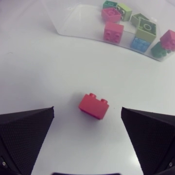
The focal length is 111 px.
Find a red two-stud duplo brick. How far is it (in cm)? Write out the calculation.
Pixel: (94, 105)
Edges: (82, 99), (106, 111)
Size in the image = √((106 - 82)² + (111 - 99)²) = 27 px
True size ≈ 3.2 cm
Depth = focal length · true size / size in the image = 111 · 3.2 / 27 = 13.2 cm
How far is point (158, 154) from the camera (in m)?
0.04
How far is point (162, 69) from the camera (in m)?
0.18
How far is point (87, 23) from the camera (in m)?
0.17
